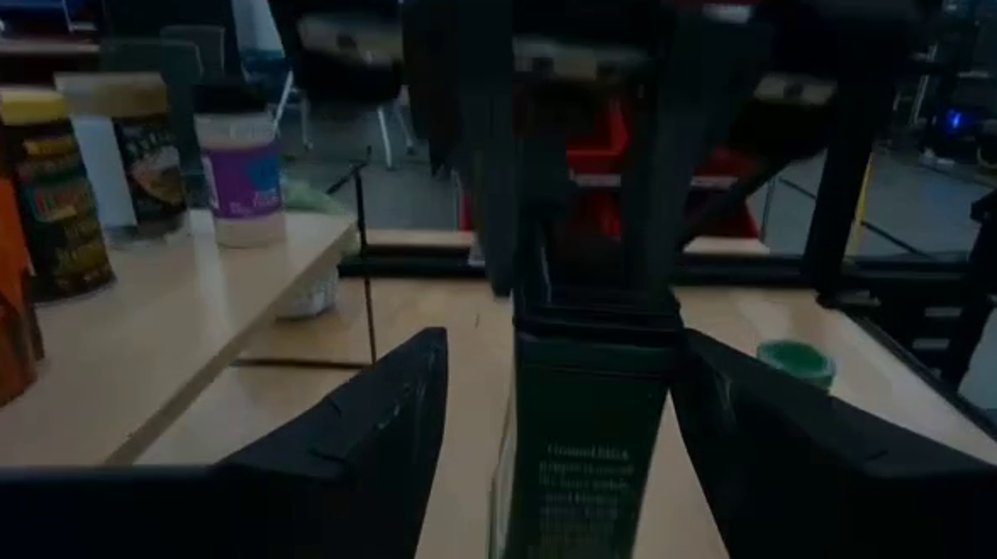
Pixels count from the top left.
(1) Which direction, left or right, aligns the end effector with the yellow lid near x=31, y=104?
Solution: Left.
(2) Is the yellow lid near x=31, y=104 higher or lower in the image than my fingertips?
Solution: Higher.
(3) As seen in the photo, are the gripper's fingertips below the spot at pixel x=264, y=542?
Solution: No.
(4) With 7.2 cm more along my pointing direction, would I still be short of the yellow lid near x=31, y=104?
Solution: Yes.
